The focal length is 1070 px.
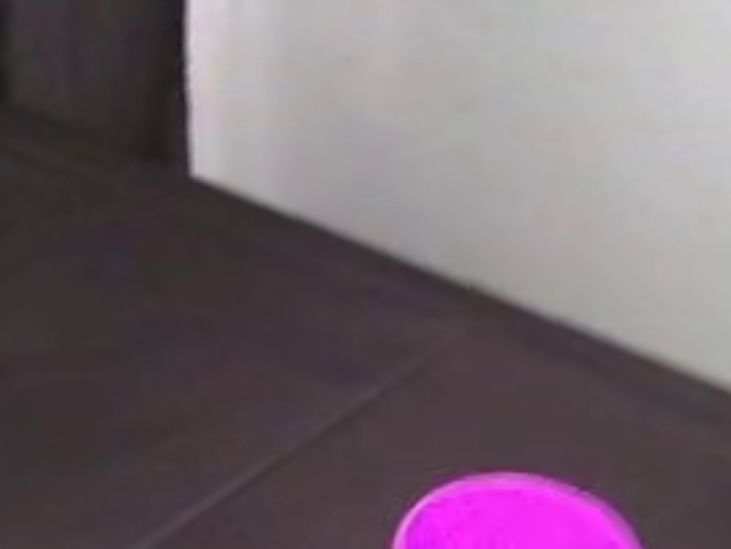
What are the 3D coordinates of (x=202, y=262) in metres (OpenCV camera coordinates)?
(-0.095, -0.006, 0.621)

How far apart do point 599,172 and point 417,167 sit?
0.181 m

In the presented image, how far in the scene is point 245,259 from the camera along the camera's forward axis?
62.7 centimetres

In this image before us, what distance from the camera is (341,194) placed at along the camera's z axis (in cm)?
103.3

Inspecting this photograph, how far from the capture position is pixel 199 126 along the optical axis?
1138mm

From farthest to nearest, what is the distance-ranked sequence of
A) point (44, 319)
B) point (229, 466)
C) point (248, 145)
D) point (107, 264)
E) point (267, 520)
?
point (248, 145) > point (107, 264) > point (44, 319) > point (229, 466) > point (267, 520)

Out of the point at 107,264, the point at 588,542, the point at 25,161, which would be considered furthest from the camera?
the point at 25,161

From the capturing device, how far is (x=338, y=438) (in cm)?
47.7

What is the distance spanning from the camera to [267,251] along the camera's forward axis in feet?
2.096

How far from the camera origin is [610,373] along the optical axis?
53.3 centimetres

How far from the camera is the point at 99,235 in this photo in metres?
0.649

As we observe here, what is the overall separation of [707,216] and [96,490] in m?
0.521

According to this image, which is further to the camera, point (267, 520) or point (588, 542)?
point (267, 520)

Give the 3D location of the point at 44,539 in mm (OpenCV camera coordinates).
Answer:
(-126, 104, 407)

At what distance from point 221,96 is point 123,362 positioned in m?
0.620

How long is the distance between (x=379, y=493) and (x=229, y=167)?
0.730 metres

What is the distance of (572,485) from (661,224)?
1.327 feet

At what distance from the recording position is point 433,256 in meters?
0.980

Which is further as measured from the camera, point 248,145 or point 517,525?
point 248,145

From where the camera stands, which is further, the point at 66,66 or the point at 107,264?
the point at 66,66

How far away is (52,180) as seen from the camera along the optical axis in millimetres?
717

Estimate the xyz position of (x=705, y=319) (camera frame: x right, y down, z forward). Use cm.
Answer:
(25.4, 3.5, 81.8)

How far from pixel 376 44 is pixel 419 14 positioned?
0.056 metres
